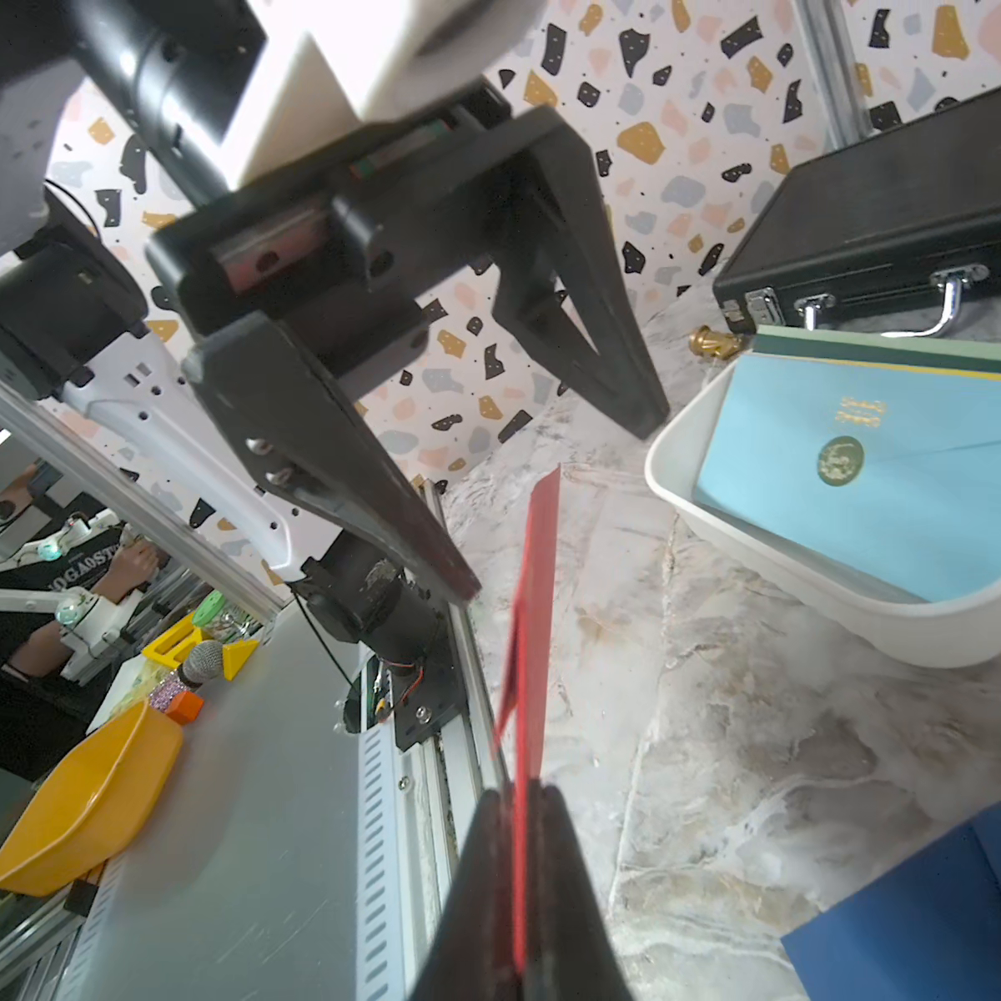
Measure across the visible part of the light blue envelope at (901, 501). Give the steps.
Actual size ≈ 11.4 cm
Edges: (893, 584), (915, 368)
Size in the image = √((915 - 893)² + (584 - 368)²) = 217 px
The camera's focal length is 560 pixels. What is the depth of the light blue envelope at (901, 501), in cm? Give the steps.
Distance from the camera = focal length × actual size / size in the image = 560 × 11.4 / 217 = 29.4 cm
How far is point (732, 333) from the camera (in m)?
0.572
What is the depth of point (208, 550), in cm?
78.1
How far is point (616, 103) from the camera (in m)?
0.688
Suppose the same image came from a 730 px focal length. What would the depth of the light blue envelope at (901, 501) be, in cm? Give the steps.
Distance from the camera = focal length × actual size / size in the image = 730 × 11.4 / 217 = 38.4 cm
